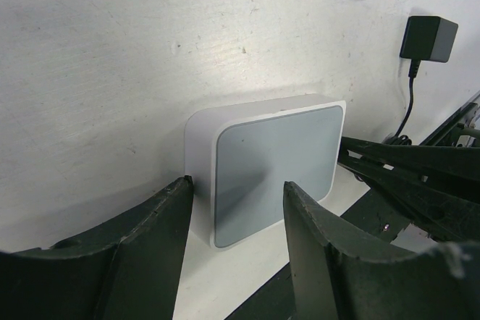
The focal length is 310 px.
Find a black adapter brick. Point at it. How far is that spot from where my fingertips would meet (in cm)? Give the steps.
Where the fingertips would meet: pixel (236, 185), depth ≈ 14.9 cm
Black adapter brick: pixel (431, 30), depth ≈ 25.3 cm
Ahead = object depth - fingertip depth = 25.3 - 14.9 = 10.4 cm
Right of the fingertips ≈ 15.5 cm
Down from the fingertips ≈ -11.4 cm
Total distance = sqrt(ahead^2 + right^2 + down^2) = sqrt(10.4^2 + 15.5^2 + (-11.4)^2) = 21.9 cm
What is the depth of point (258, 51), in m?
0.163
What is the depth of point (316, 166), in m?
0.191
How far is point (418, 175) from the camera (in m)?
0.202
